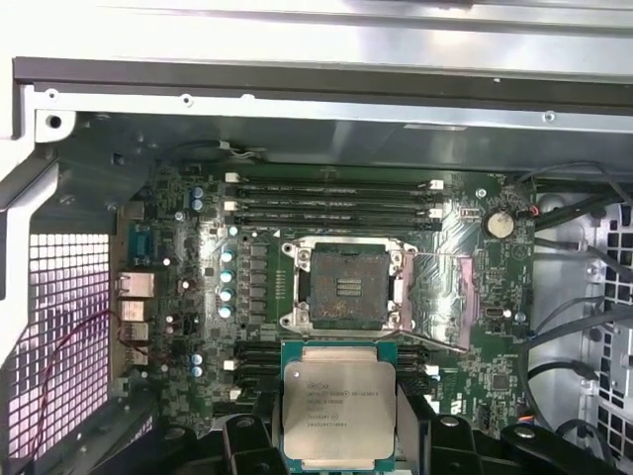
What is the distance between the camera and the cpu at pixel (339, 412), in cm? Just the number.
14.5
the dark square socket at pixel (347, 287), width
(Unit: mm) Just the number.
59
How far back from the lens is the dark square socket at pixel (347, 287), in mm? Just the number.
298
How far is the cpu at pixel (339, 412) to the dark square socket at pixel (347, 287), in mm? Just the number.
157
